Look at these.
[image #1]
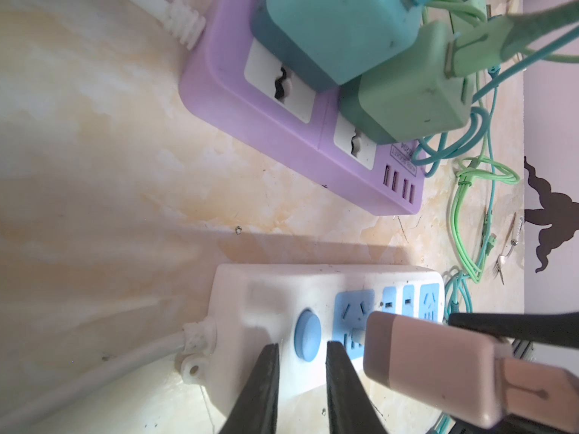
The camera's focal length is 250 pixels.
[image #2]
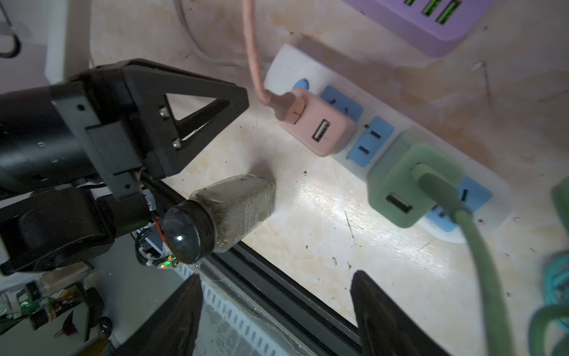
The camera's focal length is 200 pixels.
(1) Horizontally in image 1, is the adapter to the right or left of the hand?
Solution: Right
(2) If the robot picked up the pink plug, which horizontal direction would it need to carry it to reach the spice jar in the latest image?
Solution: Left
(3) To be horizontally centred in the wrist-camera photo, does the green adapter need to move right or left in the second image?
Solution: Left
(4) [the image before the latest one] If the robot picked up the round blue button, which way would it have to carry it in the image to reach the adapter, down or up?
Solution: Up
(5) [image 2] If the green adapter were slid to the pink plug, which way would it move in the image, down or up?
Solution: Up
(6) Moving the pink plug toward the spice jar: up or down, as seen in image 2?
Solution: Down
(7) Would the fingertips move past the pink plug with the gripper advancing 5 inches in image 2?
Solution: Yes
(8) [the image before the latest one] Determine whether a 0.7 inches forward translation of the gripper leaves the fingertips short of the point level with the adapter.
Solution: Yes
